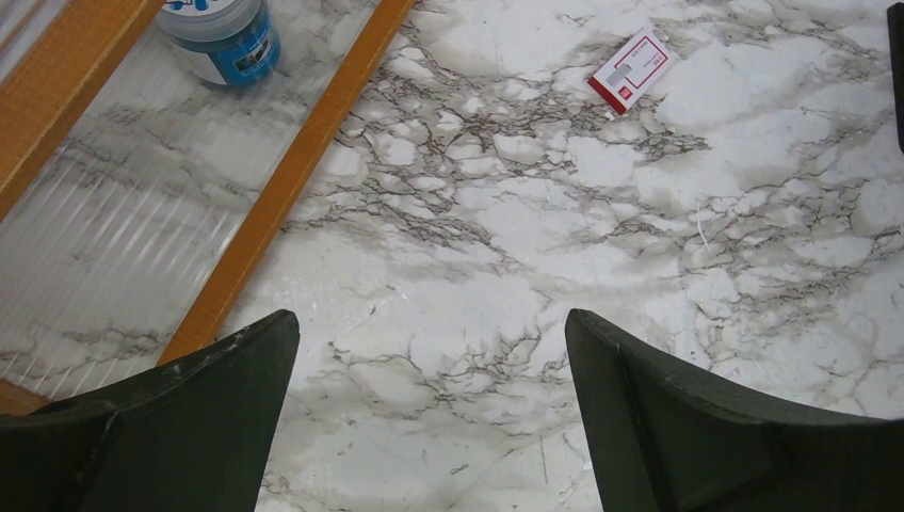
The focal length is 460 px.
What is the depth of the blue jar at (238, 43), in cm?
27.6
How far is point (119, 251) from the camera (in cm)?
29.9
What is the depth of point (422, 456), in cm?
30.8
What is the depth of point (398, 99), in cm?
34.7
